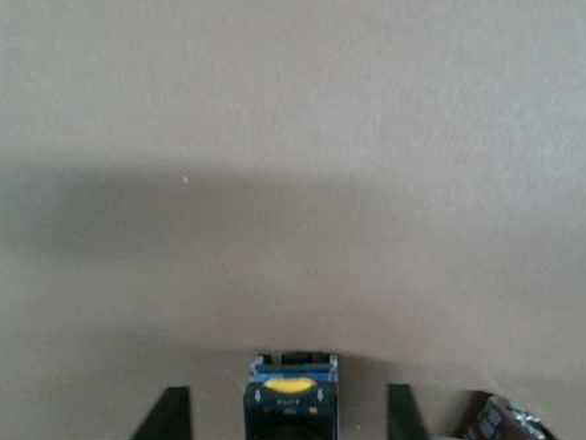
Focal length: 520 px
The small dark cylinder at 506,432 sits 17 cm from the camera.
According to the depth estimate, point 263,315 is 19 cm from the camera.
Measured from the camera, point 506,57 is 17 cm away.
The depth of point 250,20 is 18 cm.
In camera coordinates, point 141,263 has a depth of 19 cm.
